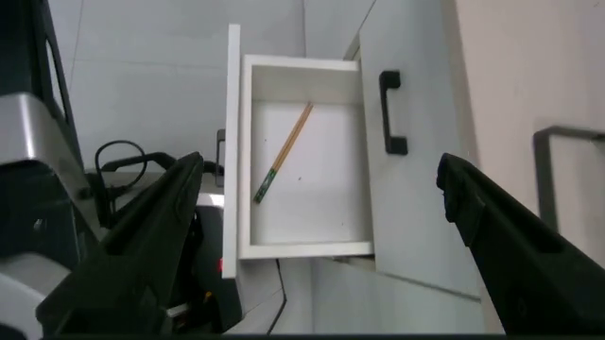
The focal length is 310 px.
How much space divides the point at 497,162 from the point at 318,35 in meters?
0.71

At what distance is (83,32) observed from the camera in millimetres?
1075

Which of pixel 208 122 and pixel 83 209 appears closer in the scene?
pixel 83 209

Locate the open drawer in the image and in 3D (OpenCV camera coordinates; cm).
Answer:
[312,217], at (2.5, 9.1, 60.6)

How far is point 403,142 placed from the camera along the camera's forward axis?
34.6cm

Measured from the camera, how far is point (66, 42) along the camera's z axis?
1067 mm

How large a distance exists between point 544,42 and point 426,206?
16.9cm

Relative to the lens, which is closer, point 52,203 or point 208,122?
point 52,203

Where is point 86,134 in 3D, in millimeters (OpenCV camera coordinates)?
(-707, -124, 1004)

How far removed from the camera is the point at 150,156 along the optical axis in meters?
0.77

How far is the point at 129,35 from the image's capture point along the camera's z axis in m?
1.08

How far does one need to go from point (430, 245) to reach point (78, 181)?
1.049 ft

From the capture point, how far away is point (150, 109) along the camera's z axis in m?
1.03

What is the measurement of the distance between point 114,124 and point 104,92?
0.12 m

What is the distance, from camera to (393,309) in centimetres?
37.0

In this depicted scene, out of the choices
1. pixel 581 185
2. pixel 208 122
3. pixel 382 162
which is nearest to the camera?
pixel 581 185

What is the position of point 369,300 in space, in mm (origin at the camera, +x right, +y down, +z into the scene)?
(103, 192, 453)

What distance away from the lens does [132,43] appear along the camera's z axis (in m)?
1.07
